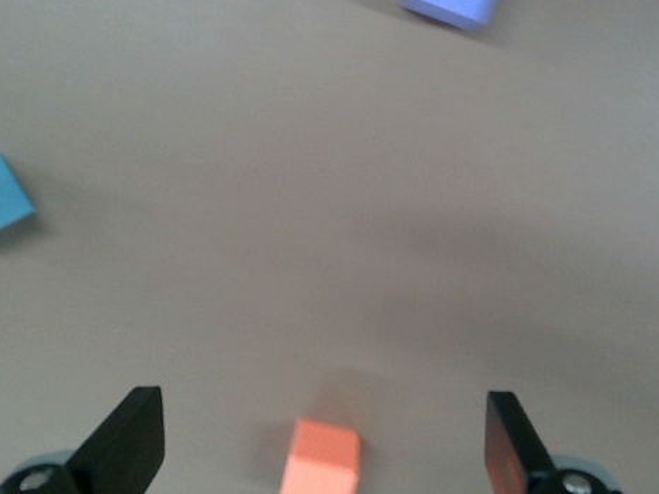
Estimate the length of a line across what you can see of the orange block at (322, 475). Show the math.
Real size ~ 6.7 cm
Opposite edges: (284, 467), (357, 484)
Size in pixels = sqrt((357 - 284)**2 + (484 - 467)**2) = 75 px
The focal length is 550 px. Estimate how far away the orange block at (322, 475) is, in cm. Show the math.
Distance from the camera = focal length * real size / size in pixels = 550 * 6.7 / 75 = 49.1 cm
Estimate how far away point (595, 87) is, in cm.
47.2
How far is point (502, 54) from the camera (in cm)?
46.6
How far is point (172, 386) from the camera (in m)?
0.530
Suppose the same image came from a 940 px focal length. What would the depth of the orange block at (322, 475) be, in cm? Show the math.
Distance from the camera = focal length * real size / size in pixels = 940 * 6.7 / 75 = 84.0 cm
